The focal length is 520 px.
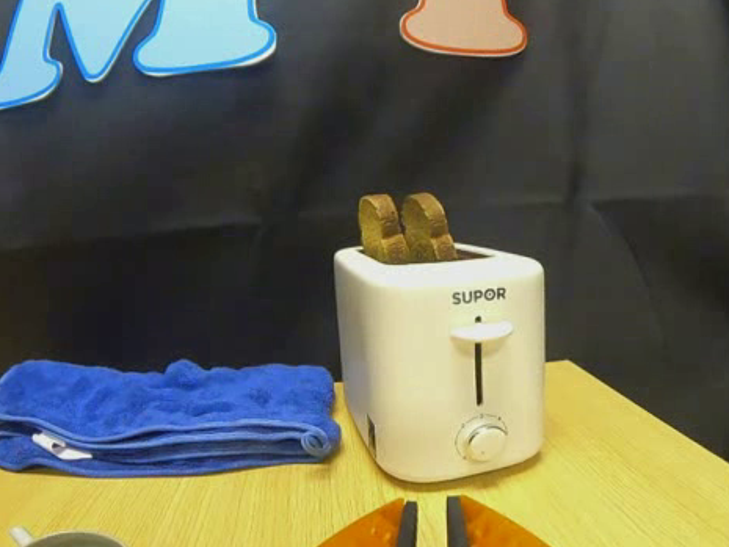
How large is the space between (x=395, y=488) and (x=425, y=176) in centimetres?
36.0

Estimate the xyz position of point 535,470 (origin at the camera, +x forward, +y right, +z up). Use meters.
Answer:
(0.314, 0.118, -0.159)

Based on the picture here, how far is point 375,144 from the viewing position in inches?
20.26

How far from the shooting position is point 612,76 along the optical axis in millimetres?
515

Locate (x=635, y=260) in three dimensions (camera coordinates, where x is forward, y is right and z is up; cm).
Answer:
(53.1, 31.9, 1.9)

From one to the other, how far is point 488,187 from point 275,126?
245 millimetres

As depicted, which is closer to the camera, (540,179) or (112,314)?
(112,314)

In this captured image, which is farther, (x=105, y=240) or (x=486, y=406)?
(x=105, y=240)

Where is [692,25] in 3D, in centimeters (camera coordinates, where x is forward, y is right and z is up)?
(43.3, 37.5, 34.2)

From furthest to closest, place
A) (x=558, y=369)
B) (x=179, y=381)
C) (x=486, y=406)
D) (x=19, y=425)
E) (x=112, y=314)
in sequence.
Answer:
1. (x=558, y=369)
2. (x=112, y=314)
3. (x=179, y=381)
4. (x=19, y=425)
5. (x=486, y=406)

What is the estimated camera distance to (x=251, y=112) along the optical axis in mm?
483

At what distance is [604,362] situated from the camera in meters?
0.563

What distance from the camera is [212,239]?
1.644ft

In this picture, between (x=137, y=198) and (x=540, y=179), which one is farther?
(x=540, y=179)

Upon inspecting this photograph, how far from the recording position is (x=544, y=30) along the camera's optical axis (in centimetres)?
51.9

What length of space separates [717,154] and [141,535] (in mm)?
651

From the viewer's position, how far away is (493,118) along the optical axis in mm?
530

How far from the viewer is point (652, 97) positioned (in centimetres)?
48.6

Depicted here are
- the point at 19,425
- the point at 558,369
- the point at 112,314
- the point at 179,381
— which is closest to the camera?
the point at 19,425

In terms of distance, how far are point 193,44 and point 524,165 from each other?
1.304 ft

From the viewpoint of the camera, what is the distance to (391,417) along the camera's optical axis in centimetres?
31.3

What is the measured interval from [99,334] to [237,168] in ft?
0.833

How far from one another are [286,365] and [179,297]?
140 millimetres
